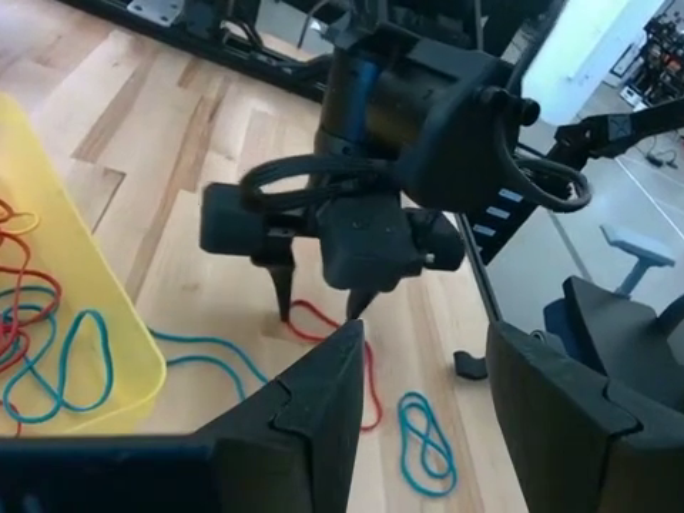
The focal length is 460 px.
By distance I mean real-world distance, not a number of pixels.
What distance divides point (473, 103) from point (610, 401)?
0.183m

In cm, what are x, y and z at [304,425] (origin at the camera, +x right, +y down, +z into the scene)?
(-0.5, 2.2, 6.1)

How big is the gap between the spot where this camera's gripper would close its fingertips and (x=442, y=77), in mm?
169

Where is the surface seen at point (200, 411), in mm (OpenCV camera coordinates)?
(-87, 96, 293)

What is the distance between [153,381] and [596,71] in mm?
4385

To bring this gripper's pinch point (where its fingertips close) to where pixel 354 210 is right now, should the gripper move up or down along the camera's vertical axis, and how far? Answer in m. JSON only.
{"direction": "up", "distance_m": 0.049}

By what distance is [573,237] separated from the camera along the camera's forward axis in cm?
259.8

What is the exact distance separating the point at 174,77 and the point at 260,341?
1.219 feet

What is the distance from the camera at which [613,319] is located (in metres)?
1.319

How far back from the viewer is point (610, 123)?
2.324 ft

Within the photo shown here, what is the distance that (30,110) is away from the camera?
0.429 meters

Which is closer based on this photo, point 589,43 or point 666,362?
point 666,362

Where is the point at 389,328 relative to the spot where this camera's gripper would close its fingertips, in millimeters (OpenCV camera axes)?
(22, 43, 297)

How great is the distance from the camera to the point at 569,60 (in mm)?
3695

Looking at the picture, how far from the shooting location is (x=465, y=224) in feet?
1.933

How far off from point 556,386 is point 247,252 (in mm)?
256

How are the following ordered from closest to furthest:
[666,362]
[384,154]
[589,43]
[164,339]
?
[384,154]
[164,339]
[666,362]
[589,43]

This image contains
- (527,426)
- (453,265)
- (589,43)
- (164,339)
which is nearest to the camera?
(527,426)

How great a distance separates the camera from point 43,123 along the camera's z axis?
422 millimetres

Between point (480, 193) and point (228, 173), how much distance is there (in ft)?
0.985

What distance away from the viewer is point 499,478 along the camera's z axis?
33.6 centimetres

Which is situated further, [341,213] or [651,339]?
[651,339]

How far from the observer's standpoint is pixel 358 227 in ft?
0.913

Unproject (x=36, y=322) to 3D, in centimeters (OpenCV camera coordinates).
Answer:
(-18.1, 4.0, 29.1)

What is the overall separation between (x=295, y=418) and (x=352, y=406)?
0.024m

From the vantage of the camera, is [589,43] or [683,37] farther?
[683,37]

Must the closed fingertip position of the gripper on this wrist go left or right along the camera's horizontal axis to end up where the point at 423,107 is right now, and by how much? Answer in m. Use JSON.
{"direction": "right", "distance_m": 0.020}
